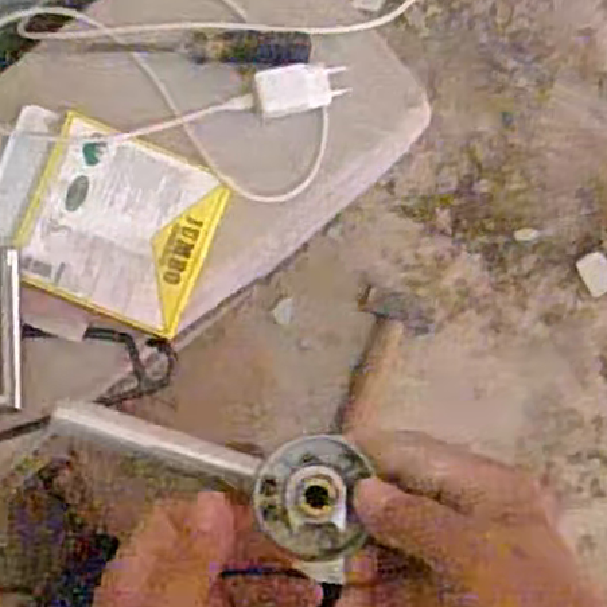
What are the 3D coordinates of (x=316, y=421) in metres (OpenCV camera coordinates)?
(0.017, 0.150, 1.256)

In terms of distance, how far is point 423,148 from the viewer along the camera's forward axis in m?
1.306

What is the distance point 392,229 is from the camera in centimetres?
129.6

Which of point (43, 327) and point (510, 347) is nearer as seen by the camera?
point (43, 327)

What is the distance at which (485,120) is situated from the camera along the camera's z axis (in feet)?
4.444

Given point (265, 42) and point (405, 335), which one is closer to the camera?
point (265, 42)

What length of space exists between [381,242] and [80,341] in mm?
613

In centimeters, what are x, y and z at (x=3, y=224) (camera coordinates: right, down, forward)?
(-22.4, -5.9, 74.2)

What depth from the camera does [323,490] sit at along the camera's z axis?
41.1 centimetres

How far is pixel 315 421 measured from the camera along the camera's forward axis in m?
1.256

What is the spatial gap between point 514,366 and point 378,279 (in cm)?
21.6

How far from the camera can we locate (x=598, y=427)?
4.292 ft

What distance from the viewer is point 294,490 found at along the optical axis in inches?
16.18

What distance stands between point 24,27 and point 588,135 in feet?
2.711

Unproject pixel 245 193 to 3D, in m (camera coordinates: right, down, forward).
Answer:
(-0.045, -0.085, 0.770)

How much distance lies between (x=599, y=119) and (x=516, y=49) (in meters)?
0.146

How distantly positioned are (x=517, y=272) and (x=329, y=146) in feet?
1.924

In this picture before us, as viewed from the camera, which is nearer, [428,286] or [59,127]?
[59,127]

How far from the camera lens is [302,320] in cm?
126.2

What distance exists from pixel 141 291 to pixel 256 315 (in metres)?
0.505

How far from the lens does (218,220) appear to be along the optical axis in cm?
76.5
